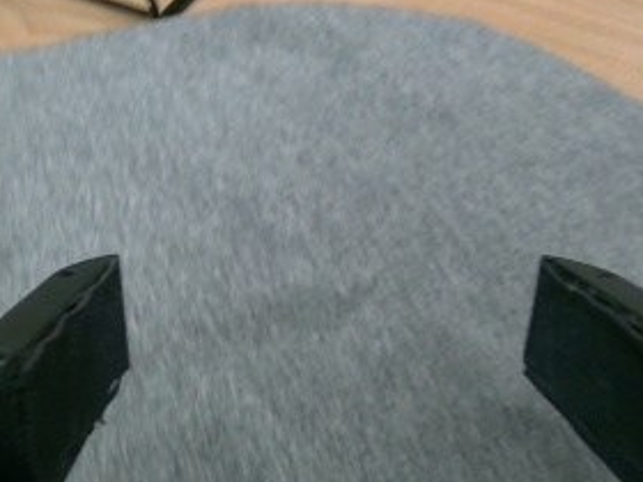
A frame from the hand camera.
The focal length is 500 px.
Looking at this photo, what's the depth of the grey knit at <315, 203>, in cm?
I'd say 14.5 centimeters.
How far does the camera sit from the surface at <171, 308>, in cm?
13.0 centimeters from the camera.
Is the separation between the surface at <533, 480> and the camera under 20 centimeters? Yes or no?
yes
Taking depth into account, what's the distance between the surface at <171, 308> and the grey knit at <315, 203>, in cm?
Looks like 5.0 centimeters.
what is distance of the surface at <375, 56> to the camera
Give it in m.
I'd estimate 0.174 meters.
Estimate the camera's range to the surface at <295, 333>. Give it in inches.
Roughly 5.0 inches.
